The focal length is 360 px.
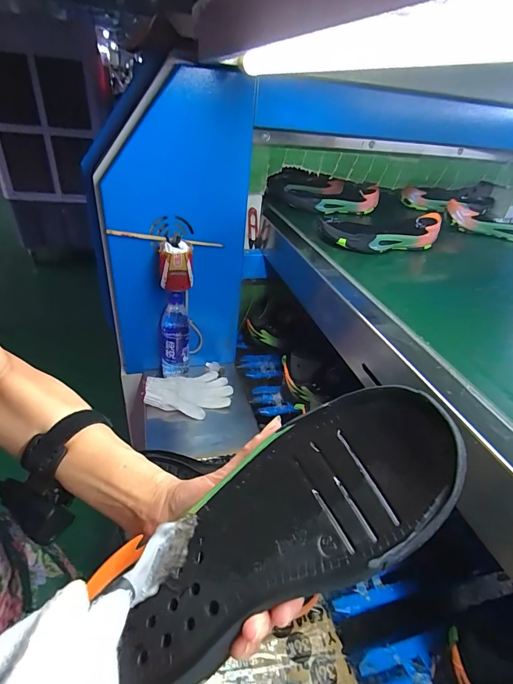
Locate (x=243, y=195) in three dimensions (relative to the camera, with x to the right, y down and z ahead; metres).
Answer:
(-0.029, -0.323, 0.795)

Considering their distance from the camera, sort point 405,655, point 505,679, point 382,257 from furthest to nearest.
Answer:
point 382,257 → point 405,655 → point 505,679

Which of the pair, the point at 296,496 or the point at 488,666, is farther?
the point at 488,666

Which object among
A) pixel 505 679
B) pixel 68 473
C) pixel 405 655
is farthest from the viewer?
pixel 405 655

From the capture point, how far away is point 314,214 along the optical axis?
0.836 meters

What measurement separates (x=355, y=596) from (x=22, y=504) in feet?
1.653

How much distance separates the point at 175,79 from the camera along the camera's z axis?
0.650 meters

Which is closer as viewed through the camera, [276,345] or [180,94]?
[180,94]

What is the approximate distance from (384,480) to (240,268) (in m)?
0.675

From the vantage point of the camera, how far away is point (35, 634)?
16.3 cm

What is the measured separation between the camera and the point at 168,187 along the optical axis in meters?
0.904

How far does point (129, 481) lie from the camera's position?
29.4 centimetres

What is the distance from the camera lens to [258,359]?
103.0 centimetres

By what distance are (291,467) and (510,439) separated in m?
0.197

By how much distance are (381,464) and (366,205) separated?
791mm

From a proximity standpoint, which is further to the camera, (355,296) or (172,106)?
(172,106)

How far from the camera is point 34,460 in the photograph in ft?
1.018

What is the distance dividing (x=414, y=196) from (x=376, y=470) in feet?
3.001

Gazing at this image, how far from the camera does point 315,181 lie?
0.952 m

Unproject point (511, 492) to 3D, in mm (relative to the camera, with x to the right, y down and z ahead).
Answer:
(445, 263, 630)

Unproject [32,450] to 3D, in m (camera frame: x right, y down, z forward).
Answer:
(-0.193, 0.094, 0.312)

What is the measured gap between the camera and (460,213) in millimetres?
818

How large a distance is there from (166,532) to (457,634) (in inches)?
17.16
